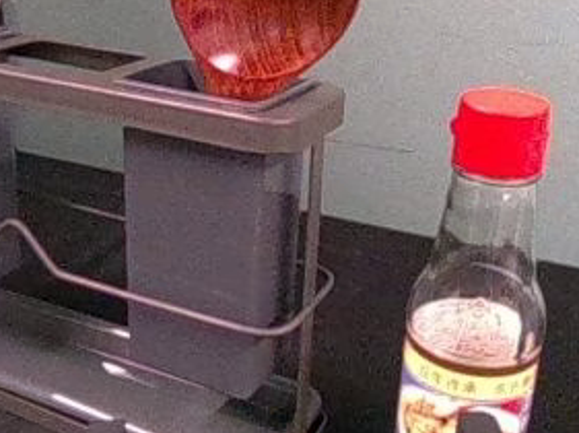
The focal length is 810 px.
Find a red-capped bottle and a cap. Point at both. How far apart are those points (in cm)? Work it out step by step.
Red-capped bottle: at (472, 347), depth ~ 25.1 cm
Cap: at (499, 126), depth ~ 22.5 cm
Difference across the image ~ 6.8 cm
Depth difference = 25.1 - 22.5 = 2.6 cm
Straight-line distance = sqrt(difference across the image**2 + depth difference**2) = sqrt(6.8**2 + 2.6**2) = 7.3 cm
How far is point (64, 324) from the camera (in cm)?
41.4
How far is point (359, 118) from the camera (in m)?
0.88
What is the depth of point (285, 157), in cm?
29.1
